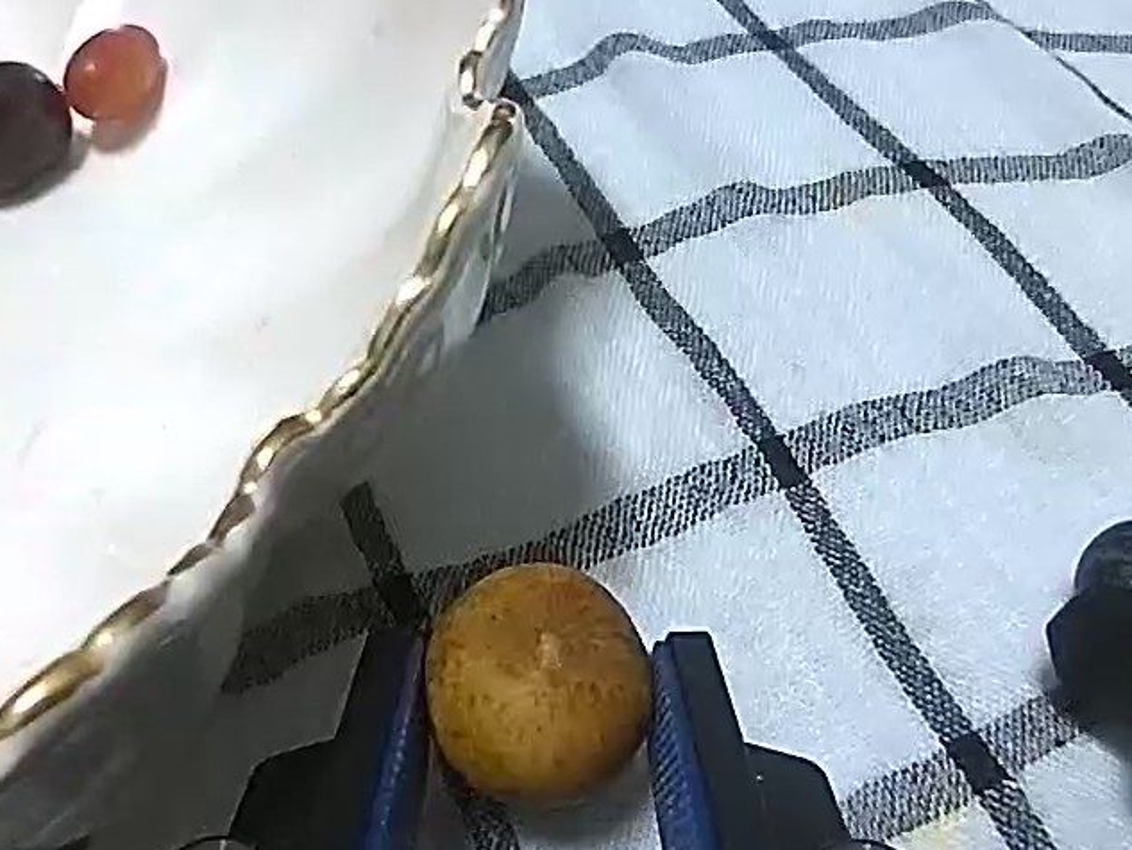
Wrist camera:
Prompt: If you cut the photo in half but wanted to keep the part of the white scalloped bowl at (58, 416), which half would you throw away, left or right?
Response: Right.

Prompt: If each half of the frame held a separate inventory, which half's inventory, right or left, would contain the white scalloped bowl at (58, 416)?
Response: Left.

